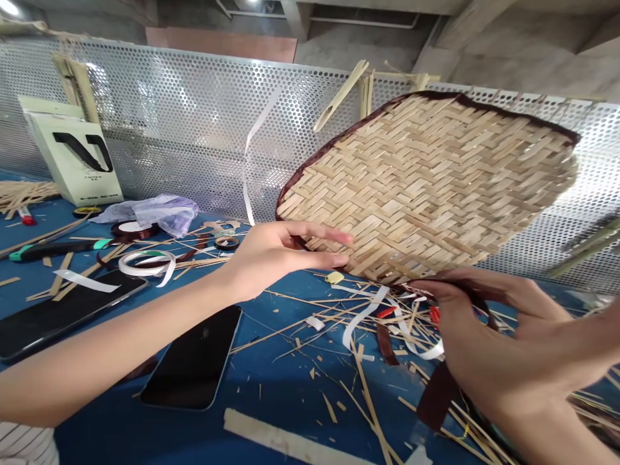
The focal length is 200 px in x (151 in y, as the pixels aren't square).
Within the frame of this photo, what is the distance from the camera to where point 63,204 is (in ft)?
1.72

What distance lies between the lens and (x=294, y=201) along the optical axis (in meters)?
0.20

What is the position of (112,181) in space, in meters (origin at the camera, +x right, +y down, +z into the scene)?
(-0.604, -0.208, 0.539)

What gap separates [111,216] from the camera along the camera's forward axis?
471mm

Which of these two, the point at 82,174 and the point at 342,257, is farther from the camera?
the point at 82,174

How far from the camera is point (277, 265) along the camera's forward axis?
0.15 meters

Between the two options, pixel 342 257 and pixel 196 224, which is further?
pixel 196 224

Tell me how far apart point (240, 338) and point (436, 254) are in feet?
0.93

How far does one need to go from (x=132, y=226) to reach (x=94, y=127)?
13.92 inches

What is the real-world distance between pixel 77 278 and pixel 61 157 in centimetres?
43.0

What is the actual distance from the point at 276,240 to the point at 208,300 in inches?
3.11

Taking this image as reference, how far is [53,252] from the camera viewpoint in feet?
1.08

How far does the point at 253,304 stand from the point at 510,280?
31.5 cm

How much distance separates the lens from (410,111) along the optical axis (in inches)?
7.77

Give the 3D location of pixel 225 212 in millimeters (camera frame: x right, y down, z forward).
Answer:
(-287, -90, 655)

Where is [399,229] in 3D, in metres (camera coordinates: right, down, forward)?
(0.073, -0.004, 0.185)

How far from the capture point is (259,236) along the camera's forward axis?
16.1 centimetres

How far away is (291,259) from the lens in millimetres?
150

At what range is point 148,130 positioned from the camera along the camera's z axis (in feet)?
7.39

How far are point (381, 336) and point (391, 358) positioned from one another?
37 millimetres
